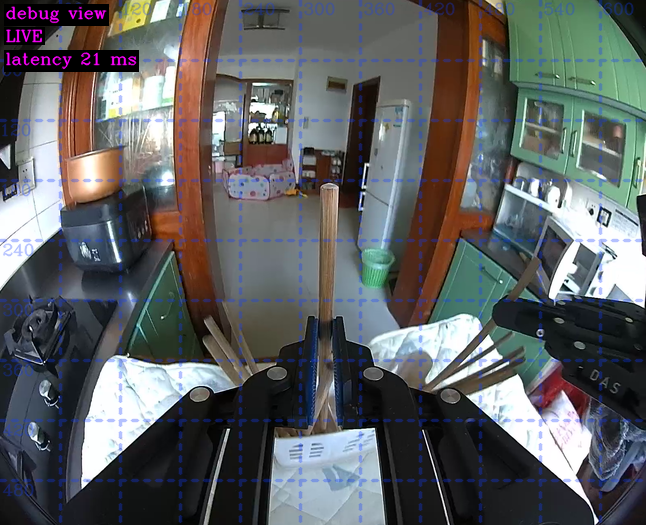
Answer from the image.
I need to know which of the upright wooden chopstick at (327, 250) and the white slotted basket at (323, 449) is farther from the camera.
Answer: the white slotted basket
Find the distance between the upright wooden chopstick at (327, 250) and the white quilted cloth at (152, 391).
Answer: 16.0 inches
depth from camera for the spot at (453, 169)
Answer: 40.4 inches
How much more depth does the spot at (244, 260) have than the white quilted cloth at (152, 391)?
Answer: 74.8 inches
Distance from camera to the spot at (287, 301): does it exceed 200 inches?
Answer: no
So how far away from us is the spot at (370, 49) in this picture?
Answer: 107.2 inches
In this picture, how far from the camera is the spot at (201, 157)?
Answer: 29.8 inches
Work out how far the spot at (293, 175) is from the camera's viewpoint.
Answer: 157.5 inches
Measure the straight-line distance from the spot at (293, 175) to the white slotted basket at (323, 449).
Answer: 163.6 inches
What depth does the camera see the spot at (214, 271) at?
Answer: 41.0 inches
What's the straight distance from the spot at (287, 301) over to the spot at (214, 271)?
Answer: 31.8 inches
